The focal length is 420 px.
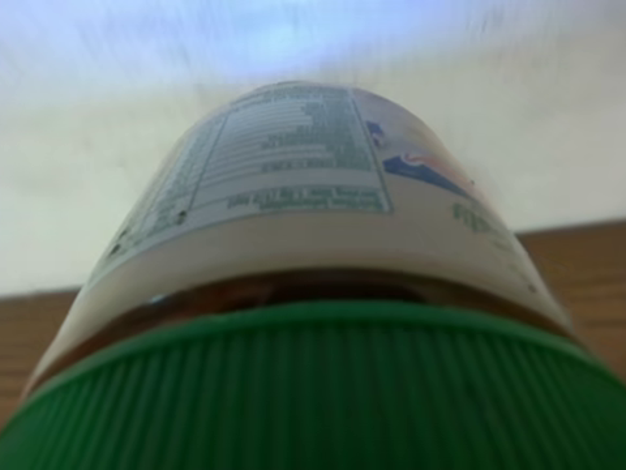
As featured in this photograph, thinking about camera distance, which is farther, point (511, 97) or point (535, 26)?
point (511, 97)

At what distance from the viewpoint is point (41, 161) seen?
17.6cm

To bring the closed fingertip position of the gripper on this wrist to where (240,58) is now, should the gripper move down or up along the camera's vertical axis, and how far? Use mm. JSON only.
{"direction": "up", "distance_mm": 95}

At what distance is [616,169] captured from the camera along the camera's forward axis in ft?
0.659

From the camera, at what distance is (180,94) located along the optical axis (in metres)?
0.155

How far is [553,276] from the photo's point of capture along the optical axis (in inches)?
9.26

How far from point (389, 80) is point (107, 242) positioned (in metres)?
0.162

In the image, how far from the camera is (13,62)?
141mm

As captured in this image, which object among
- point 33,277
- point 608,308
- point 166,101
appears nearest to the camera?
point 166,101

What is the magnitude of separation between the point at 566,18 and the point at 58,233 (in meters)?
0.237

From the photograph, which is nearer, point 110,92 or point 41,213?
point 110,92

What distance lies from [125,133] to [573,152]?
0.194m

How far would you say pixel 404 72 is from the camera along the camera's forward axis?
15.4 cm

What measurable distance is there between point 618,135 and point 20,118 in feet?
0.809

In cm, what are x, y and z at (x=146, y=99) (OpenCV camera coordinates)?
(-6.1, -5.0, 15.6)

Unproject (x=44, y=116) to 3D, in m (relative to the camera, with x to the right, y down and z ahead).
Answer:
(-0.101, -0.045, 0.159)

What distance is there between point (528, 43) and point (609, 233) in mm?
157

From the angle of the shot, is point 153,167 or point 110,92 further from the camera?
point 153,167

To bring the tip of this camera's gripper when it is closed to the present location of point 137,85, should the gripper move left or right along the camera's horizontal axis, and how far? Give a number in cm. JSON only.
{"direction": "left", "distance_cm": 6.3}

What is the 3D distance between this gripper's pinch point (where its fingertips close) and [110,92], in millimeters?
127

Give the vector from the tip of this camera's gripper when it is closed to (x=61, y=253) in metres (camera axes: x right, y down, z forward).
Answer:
(-0.135, -0.024, 0.132)

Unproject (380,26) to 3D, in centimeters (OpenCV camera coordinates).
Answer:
(2.2, -6.9, 14.0)

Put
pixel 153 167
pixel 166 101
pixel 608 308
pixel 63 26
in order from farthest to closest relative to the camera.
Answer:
pixel 608 308
pixel 153 167
pixel 166 101
pixel 63 26

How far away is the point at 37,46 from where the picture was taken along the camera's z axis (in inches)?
5.43

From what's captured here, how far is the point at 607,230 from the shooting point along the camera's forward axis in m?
0.248

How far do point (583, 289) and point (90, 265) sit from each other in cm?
27.3

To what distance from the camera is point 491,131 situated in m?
0.178
